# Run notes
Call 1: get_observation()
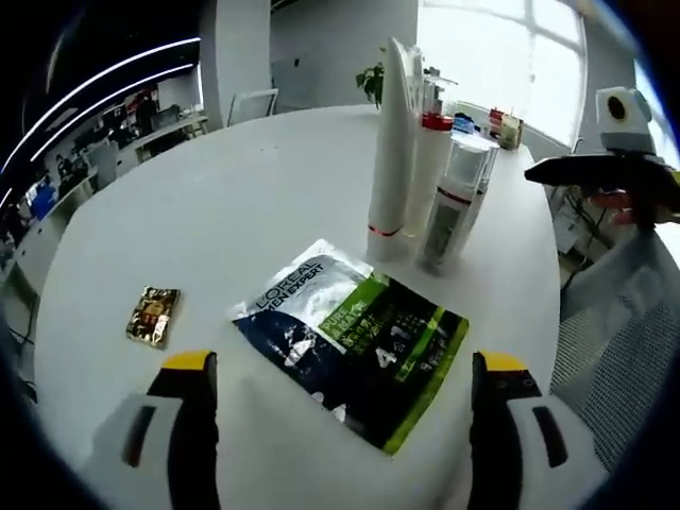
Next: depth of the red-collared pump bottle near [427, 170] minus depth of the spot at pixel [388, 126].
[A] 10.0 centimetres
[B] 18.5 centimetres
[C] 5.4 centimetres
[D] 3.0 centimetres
[C] 5.4 centimetres
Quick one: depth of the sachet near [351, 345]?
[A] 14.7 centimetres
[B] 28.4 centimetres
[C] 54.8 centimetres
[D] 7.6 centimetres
[A] 14.7 centimetres
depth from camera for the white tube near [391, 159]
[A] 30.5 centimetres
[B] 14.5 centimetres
[B] 14.5 centimetres
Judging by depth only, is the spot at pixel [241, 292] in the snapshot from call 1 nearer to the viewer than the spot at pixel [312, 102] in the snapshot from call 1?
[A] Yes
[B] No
[A] Yes
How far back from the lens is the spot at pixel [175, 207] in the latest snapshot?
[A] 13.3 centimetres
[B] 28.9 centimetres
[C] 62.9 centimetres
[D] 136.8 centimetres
[B] 28.9 centimetres
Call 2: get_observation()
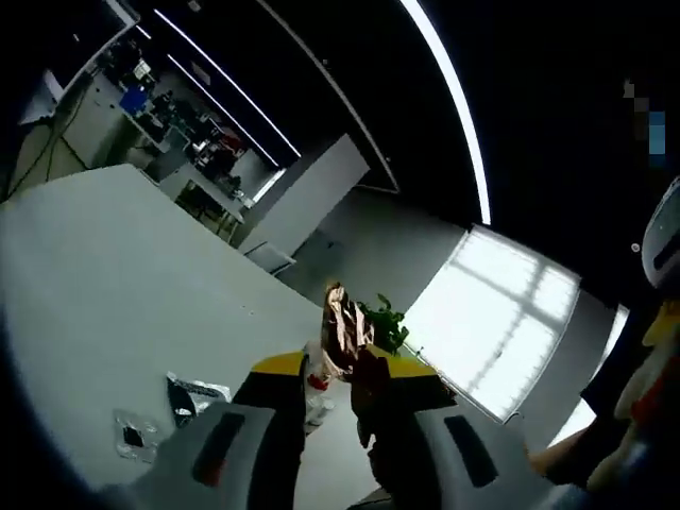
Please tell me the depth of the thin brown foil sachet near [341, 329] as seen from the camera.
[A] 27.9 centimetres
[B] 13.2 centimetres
[B] 13.2 centimetres
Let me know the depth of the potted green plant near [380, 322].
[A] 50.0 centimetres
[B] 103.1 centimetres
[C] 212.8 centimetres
[B] 103.1 centimetres
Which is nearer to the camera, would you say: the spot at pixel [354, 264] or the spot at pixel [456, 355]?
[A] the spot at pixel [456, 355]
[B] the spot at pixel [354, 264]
[A] the spot at pixel [456, 355]
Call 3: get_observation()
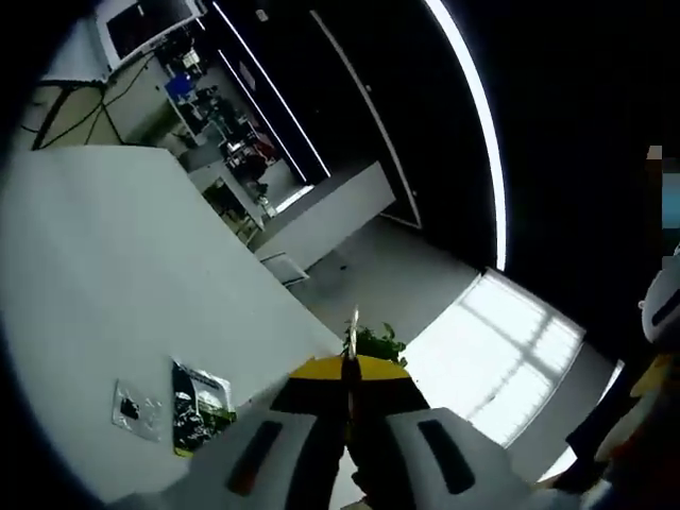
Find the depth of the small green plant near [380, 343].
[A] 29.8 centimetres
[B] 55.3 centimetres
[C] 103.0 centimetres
[C] 103.0 centimetres
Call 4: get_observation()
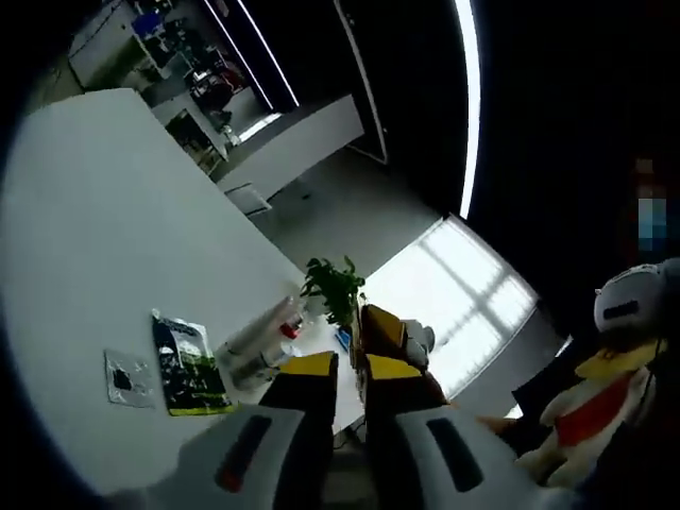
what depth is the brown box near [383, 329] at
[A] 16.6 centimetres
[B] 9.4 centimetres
[A] 16.6 centimetres
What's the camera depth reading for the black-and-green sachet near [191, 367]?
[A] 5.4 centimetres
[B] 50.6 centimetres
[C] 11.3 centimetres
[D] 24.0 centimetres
[D] 24.0 centimetres
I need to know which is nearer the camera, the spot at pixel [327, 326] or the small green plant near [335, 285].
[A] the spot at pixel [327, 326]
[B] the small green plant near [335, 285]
[B] the small green plant near [335, 285]
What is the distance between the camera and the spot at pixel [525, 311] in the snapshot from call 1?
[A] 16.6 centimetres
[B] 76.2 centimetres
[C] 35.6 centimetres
[A] 16.6 centimetres
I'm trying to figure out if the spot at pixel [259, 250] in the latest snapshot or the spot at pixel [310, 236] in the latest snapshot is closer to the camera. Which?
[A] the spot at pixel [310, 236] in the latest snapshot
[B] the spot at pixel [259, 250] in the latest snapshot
[B] the spot at pixel [259, 250] in the latest snapshot
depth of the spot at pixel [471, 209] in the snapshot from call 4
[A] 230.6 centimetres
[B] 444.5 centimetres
[A] 230.6 centimetres
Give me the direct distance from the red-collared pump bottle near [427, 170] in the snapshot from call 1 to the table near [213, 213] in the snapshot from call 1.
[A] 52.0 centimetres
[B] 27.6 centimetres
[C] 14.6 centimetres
[B] 27.6 centimetres
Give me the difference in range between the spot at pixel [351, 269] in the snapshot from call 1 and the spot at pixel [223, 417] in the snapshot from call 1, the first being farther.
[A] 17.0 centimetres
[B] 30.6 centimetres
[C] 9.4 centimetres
[C] 9.4 centimetres
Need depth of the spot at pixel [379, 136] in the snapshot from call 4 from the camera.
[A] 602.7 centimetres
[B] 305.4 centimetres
[B] 305.4 centimetres
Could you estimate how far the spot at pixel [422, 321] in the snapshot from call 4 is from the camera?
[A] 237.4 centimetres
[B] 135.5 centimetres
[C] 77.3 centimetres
[A] 237.4 centimetres
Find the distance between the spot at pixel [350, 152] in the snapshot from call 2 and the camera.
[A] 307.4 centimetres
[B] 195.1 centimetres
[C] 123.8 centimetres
[A] 307.4 centimetres
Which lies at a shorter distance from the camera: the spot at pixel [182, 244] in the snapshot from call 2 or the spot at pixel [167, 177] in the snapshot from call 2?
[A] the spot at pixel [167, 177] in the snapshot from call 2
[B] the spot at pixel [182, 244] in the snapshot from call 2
[B] the spot at pixel [182, 244] in the snapshot from call 2
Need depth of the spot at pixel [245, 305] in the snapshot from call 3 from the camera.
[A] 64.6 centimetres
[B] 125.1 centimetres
[A] 64.6 centimetres
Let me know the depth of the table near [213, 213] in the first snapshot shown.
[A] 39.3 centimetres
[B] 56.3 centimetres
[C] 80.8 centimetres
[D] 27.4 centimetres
[D] 27.4 centimetres
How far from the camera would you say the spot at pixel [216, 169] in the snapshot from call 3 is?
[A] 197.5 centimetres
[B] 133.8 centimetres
[A] 197.5 centimetres
